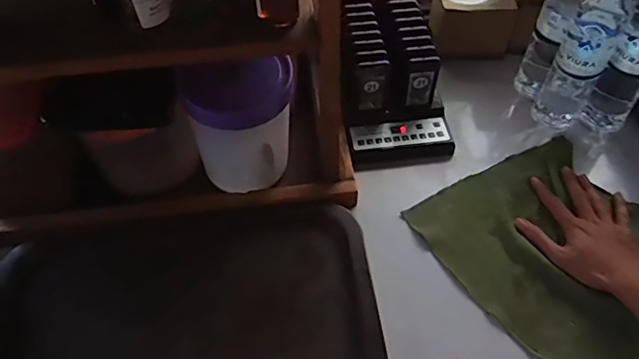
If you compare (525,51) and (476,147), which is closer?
(525,51)

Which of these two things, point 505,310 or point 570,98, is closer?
point 505,310

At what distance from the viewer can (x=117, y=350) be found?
1.732ft

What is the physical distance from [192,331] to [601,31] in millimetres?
611

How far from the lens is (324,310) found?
57.4 cm

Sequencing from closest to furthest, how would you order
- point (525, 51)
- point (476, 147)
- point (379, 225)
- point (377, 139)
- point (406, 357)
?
point (406, 357) → point (379, 225) → point (377, 139) → point (525, 51) → point (476, 147)

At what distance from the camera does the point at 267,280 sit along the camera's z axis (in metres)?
0.587

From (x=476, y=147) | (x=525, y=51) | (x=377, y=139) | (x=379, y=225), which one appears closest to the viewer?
(x=379, y=225)

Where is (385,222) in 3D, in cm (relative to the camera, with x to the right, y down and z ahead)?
(8.3, 5.3, 63.0)

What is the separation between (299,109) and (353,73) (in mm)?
93

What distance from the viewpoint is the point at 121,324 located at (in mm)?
539

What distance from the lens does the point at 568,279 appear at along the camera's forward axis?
0.573 metres

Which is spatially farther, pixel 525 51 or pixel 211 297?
pixel 525 51

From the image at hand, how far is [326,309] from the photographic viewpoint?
22.64 inches

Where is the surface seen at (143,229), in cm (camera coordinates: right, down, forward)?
(-19.9, 5.5, 57.6)

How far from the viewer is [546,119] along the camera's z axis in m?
0.733

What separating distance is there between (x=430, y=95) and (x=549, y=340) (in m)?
0.343

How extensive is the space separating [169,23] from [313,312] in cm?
34.3

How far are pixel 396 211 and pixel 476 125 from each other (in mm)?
392

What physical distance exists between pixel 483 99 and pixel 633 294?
42.3 centimetres

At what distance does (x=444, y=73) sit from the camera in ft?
2.731

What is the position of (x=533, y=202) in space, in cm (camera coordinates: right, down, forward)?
(28.0, 2.8, 65.0)

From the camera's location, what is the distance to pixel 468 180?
2.162 ft
